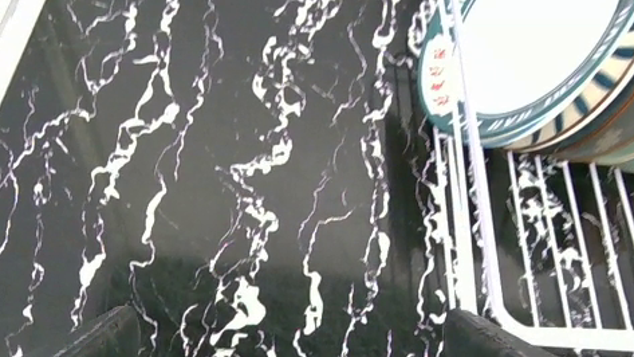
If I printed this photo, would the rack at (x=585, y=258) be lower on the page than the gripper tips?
no
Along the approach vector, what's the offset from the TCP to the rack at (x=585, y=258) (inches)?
9.3
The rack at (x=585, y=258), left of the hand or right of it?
right
